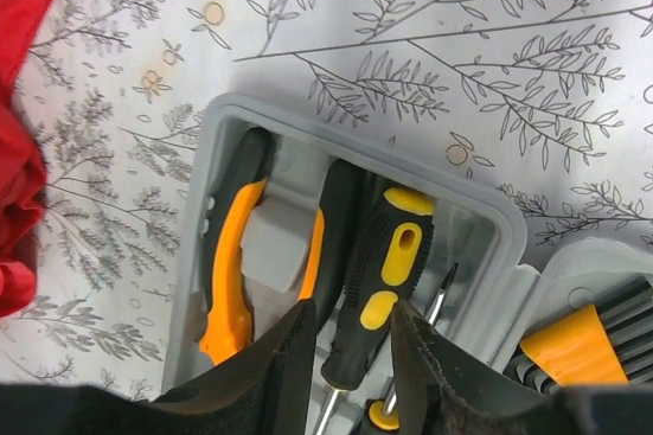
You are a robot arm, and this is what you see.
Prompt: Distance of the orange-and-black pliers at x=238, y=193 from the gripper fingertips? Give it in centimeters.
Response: around 6.5 cm

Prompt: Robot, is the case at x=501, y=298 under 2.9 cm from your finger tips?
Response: no

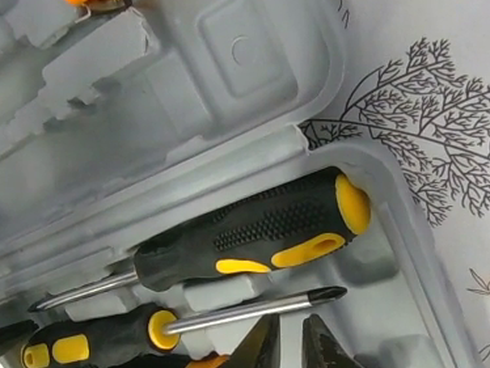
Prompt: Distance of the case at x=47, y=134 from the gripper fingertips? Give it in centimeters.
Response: around 11.5 cm

